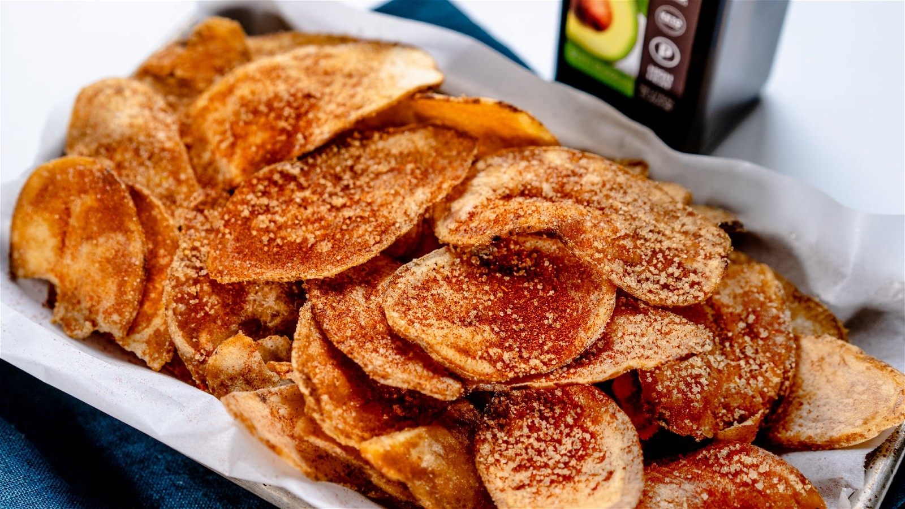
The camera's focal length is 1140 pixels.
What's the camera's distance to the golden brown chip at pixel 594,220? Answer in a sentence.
I'd estimate 11.9 in.
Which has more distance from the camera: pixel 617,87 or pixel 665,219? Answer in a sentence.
That's pixel 617,87.
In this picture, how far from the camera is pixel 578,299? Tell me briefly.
Roughly 11.6 in.
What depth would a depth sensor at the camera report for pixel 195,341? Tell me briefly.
Approximately 12.0 in.
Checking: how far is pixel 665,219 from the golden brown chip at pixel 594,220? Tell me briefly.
Roughly 0.9 in in a straight line.
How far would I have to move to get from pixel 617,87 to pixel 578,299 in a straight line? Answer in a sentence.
It's about 4.2 in.
